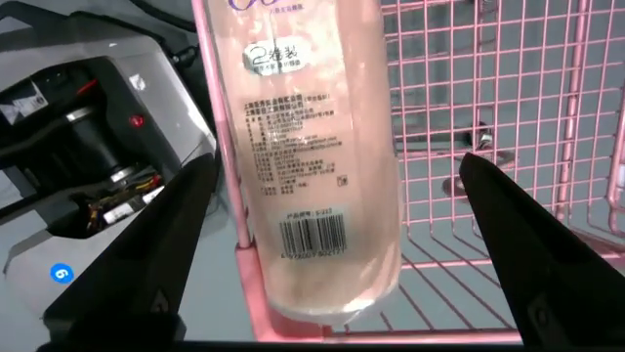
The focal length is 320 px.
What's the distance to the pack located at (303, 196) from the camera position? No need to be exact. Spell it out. Fifteen centimetres.
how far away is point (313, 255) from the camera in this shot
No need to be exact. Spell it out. Fifteen centimetres.
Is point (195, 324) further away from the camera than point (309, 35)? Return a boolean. True
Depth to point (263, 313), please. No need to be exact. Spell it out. Twenty centimetres.
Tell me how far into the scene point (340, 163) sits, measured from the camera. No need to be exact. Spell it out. Fourteen centimetres.
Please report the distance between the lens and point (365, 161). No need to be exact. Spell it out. Fifteen centimetres.
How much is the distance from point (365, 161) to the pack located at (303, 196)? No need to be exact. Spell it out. Three centimetres.
